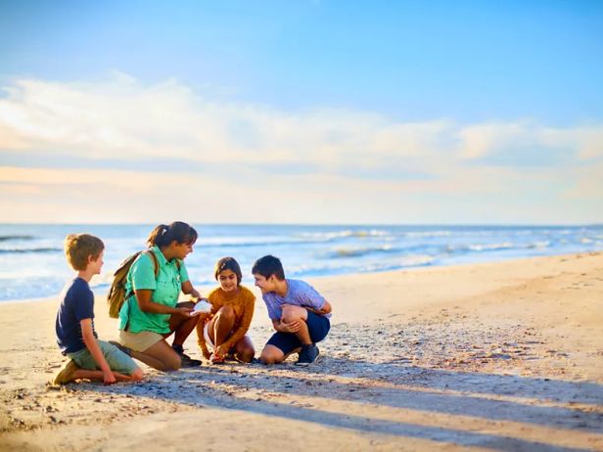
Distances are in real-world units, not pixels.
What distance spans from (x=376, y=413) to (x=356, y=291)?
7.70 m

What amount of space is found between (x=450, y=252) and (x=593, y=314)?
19327mm

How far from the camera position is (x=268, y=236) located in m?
59.4

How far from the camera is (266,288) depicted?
5644mm

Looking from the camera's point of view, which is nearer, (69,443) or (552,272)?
(69,443)

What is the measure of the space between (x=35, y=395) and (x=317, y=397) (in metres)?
2.26

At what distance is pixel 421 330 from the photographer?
728 centimetres

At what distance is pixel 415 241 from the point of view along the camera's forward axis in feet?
137

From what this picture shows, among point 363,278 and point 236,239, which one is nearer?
point 363,278

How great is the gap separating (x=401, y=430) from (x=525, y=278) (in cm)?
994

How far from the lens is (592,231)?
61005 millimetres

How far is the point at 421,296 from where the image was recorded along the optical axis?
1051 cm

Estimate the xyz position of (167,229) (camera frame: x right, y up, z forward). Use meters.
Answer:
(-1.27, -0.03, 5.56)

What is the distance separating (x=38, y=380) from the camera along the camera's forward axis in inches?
206

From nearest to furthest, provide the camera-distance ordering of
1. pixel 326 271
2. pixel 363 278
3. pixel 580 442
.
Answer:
1. pixel 580 442
2. pixel 363 278
3. pixel 326 271

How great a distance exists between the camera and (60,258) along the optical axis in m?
23.6

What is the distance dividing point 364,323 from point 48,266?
49.8ft

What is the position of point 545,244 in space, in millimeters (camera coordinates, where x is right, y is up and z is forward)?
(13606, -1013, 32285)

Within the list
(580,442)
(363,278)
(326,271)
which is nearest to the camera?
(580,442)

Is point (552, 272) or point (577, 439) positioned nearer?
point (577, 439)

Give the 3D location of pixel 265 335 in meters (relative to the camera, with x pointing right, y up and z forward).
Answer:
(-0.45, -1.37, 7.35)

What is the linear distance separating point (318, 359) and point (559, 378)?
222 centimetres

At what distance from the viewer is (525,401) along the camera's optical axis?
4.10m
